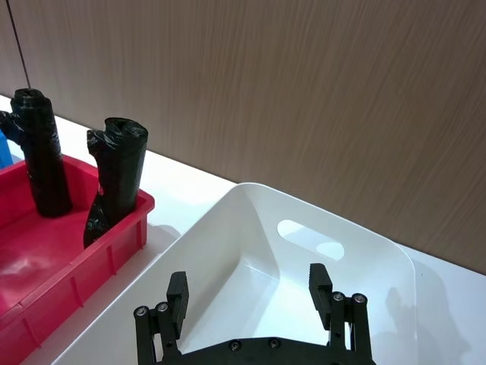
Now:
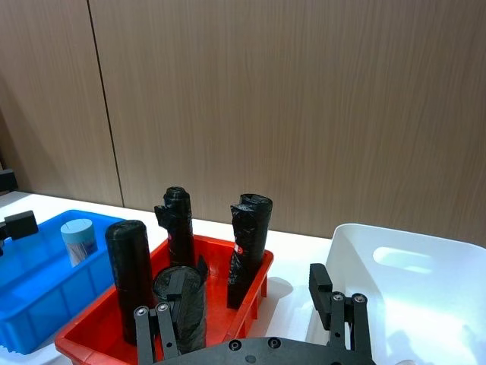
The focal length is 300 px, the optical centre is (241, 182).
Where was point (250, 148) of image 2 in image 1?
[176, 56]
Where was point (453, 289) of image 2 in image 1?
[357, 286]
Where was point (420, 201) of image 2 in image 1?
[368, 168]
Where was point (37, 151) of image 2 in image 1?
out of view
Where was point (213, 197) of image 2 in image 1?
[131, 111]
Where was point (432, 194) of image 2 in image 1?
[384, 163]
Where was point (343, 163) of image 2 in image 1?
[287, 100]
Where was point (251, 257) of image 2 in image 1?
[116, 200]
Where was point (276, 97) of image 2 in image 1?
out of view
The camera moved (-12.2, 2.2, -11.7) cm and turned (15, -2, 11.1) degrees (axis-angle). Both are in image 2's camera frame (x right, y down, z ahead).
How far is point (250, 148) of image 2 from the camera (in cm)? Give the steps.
Match in image 1: (176, 56)
Lens distortion: small
With the camera's turn undone = (176, 56) rotated by (-15, 2, -11.1) degrees = (177, 154)
Parallax in x = 177 - 250 = -73 px
Pixels from centre = 177 - 241 = -64 px
Depth = (focal length * move right - pixels from centre * move ahead) / parallax = (300 * (-12.2) - (-64) * (-11.7)) / (-73) = (-3660 - 748.8) / (-73) = -4408.8 / (-73) = 60.4 cm
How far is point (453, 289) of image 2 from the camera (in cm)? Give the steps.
Match in image 1: (357, 286)
Lens distortion: small
With the camera's turn undone = (357, 286) rotated by (-15, 2, -11.1) degrees = (414, 356)
Parallax in y = 356 - 289 = 67 px
Pixels from centre = 356 - 182 = 174 px
Depth = (focal length * move down - pixels from centre * move ahead) / parallax = (300 * 2.2 - 174 * (-11.7)) / 67 = (660 - (-2035.8)) / 67 = 2695.8 / 67 = 40.2 cm
